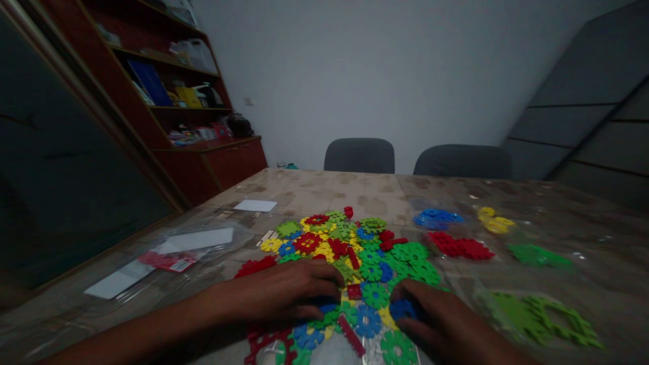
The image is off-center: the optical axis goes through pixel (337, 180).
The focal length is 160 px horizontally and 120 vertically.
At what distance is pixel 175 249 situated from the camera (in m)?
0.312

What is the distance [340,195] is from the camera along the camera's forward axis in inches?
21.68

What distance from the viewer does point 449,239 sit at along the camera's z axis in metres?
0.338

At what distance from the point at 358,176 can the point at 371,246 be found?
0.436 metres

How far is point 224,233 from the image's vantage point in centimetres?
36.0

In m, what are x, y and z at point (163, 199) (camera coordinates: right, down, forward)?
(-1.492, 0.217, 1.371)

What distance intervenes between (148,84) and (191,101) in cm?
32.5

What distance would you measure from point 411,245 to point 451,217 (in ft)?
0.599

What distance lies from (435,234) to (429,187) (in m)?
0.323

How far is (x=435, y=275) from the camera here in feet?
0.916

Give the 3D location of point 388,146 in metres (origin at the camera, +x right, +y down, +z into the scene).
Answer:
(0.291, -0.250, 0.900)

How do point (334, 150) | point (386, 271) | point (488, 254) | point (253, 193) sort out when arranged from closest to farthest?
point (386, 271)
point (488, 254)
point (253, 193)
point (334, 150)

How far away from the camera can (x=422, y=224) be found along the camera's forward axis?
40.3cm

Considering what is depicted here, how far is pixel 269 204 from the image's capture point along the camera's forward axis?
0.499 m

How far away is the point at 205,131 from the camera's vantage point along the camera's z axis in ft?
4.863

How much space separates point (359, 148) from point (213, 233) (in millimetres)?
793

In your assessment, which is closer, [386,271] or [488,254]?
[386,271]

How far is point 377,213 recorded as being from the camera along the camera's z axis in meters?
0.454

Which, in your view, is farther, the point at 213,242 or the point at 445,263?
the point at 213,242

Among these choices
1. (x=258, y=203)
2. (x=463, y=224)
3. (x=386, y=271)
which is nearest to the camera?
(x=386, y=271)

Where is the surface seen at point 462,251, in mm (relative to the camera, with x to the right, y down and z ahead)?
(244, 184, 310)

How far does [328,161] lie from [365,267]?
77.1 cm

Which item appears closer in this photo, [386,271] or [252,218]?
[386,271]
